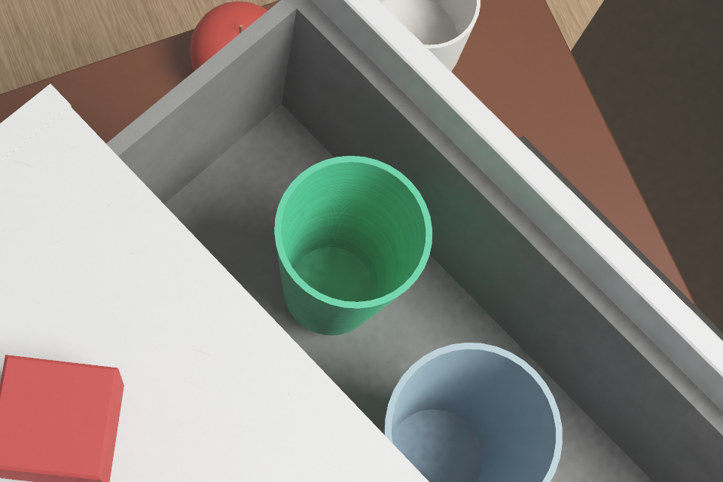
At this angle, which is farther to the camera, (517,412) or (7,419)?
(517,412)

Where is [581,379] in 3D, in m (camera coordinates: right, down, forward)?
(0.112, 0.071, 0.667)

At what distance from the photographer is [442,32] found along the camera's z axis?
1.131 m

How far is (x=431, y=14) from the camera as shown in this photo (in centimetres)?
113.5

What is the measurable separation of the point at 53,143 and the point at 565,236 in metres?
0.225

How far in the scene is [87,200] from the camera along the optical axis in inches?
20.84

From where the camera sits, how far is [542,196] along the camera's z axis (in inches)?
22.43

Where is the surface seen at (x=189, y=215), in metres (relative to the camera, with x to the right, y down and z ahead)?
(-0.093, -0.014, 0.702)

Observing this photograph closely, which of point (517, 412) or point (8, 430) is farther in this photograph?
point (517, 412)

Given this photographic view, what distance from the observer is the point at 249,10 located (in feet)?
3.428

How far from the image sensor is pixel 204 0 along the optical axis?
2.043 meters

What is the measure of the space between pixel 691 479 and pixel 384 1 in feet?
1.982

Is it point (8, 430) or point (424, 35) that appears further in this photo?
point (424, 35)

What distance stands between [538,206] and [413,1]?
1.937ft

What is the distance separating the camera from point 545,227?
0.590 m

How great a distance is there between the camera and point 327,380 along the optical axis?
0.521m

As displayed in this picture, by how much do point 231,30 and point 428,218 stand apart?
0.480m

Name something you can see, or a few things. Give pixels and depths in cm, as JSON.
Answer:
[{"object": "cup", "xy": [349, 242], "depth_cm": 69.1}]
